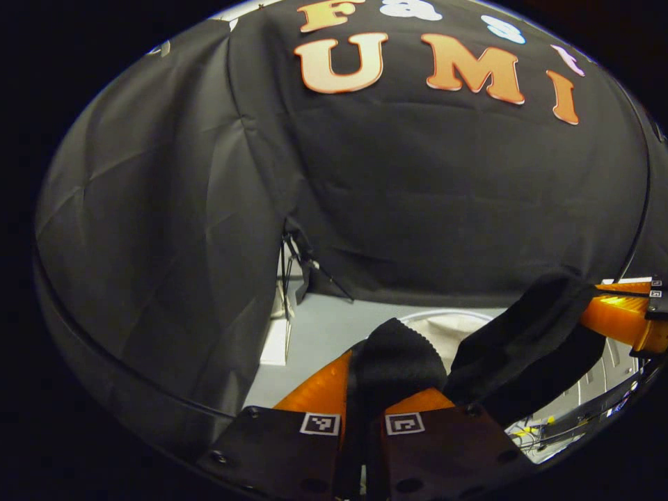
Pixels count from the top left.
1. Next: depth of the spot at (295,291) minus depth of the spot at (466,180). Report lengths in mm. Roughly is fine.
447 millimetres.
2. Estimate the true distance between the spot at (466,180) and the spot at (194,156). Report lengths in mm. Roughly is fine.
918 millimetres.
3. What is the Euclidean distance between the spot at (273,188) and the spot at (385,103) in mm? Roughly is fine.
554 millimetres.
4. Quick one: depth of the spot at (385,103) in mm? Roughly is fine.
544 millimetres.
5. Not the pixel distance, the real one: how far is the spot at (453,164) from the spot at (515,115) in mm? Roughly is fine.
337 millimetres.
6. Distance of the spot at (453,164) from the lens in mm? Roughly is fine.
612 millimetres.
